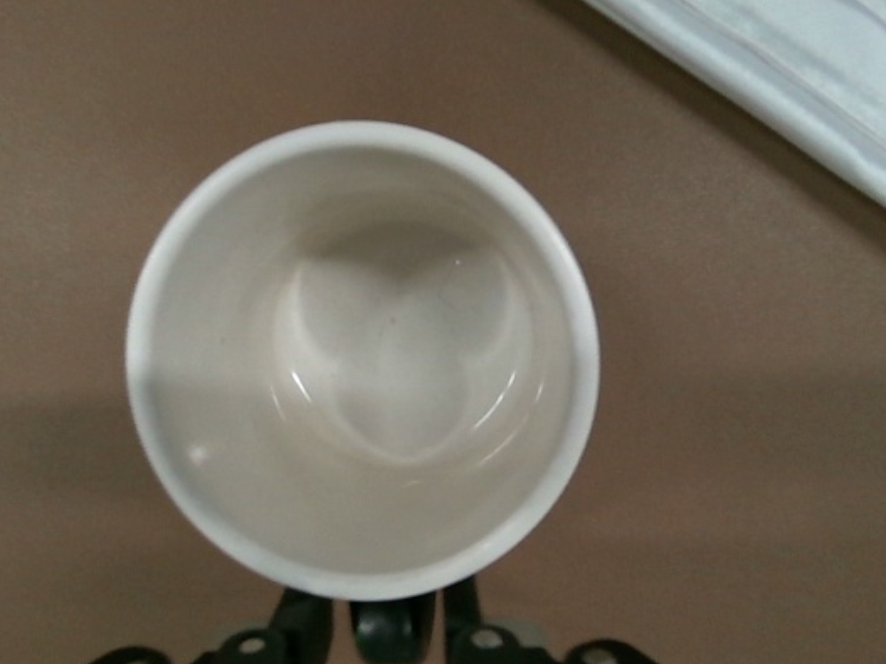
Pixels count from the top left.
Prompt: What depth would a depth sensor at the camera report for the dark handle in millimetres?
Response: 140 mm

